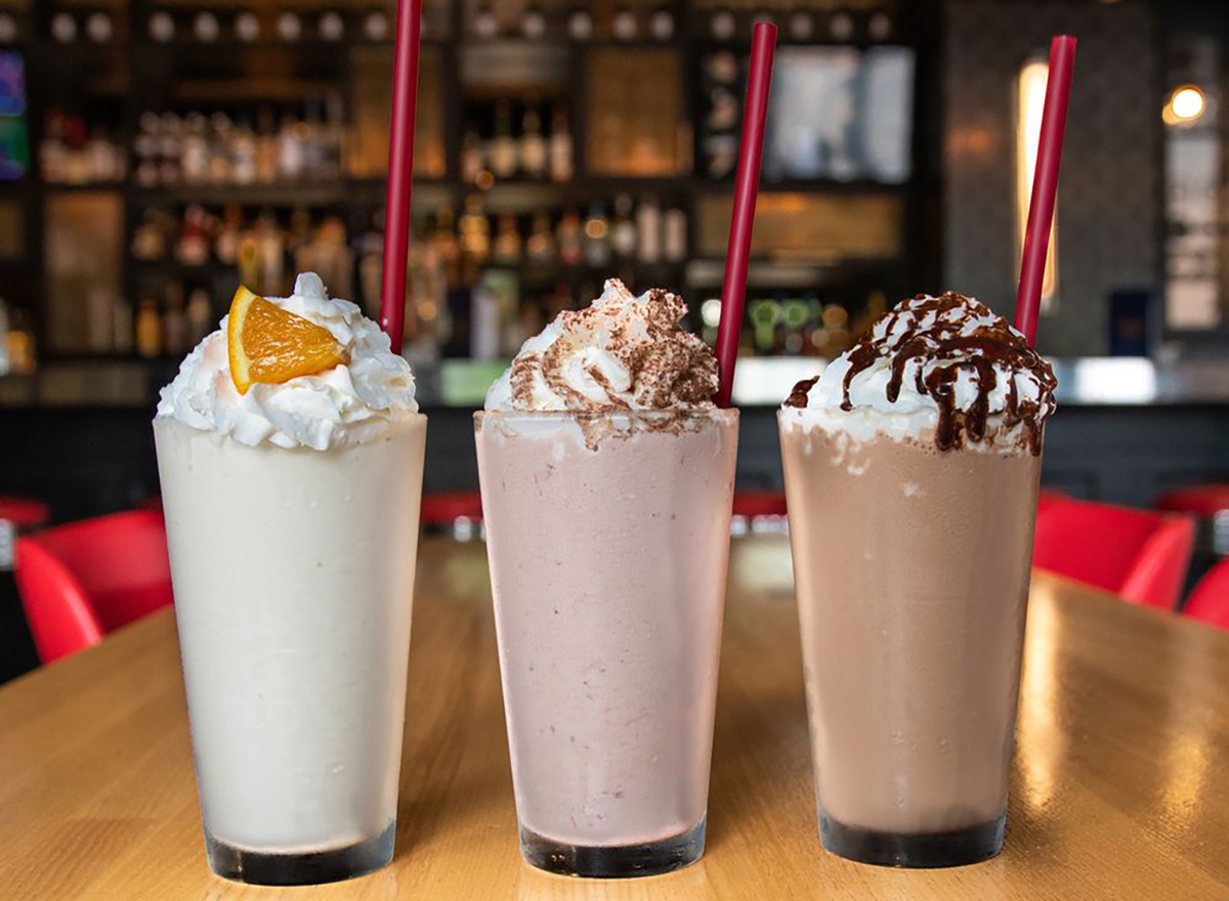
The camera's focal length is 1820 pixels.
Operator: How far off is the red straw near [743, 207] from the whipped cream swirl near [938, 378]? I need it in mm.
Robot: 99
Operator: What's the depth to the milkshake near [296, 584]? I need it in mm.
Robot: 593
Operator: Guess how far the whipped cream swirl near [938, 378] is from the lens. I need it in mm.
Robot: 591
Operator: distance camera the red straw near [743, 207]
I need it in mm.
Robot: 639
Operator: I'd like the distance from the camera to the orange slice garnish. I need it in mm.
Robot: 596
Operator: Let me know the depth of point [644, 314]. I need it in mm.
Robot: 617
